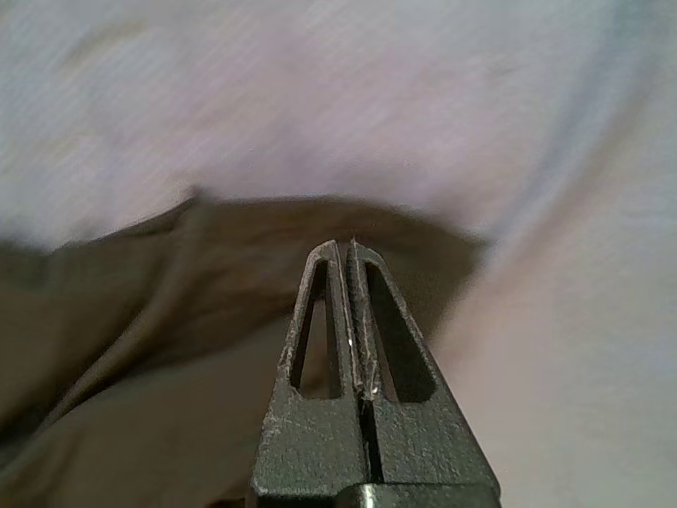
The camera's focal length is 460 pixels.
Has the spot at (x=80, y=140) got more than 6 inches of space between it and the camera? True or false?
True.
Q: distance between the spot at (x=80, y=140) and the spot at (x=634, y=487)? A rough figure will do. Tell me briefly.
Straight line: 16 inches.
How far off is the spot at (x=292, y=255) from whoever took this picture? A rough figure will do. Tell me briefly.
Maybe 10 inches.
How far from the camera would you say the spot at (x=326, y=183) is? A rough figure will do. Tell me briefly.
Estimated at 11 inches.
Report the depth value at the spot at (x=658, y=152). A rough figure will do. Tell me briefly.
I'd estimate 9 inches.
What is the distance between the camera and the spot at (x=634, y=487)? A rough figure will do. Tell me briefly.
It's 10 inches away.
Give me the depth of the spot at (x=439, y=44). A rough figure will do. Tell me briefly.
Close to 10 inches.
